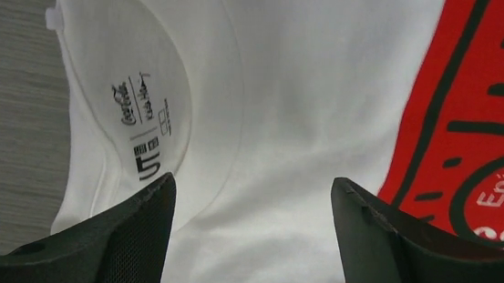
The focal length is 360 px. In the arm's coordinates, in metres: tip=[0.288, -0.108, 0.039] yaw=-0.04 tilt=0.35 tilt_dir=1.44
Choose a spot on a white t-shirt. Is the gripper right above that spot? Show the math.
White t-shirt: at (243, 55)
Going straight down, the gripper lands at: (254, 154)
Gap right in the image ≈ -0.005 m
Gap up in the image ≈ 0.047 m
Image right, in the arm's axes = (cos(yaw), sin(yaw)) = (cos(-0.04), sin(-0.04)) = (0.999, -0.040)
Image up, in the arm's axes = (-sin(yaw), cos(yaw)) = (0.040, 0.999)
Move = gap right × image right + gap up × image up = -0.005 × (0.999, -0.040) + 0.047 × (0.040, 0.999) = (-0.003, 0.047) m
Target = tip + move = (0.288, -0.108) + (-0.003, 0.047) = (0.285, -0.061) m
Distance to move = √((-0.003)² + 0.047²) = 0.047 m
Lined up (within 0.02 m)? 0.047 ≥ 0.02, so no
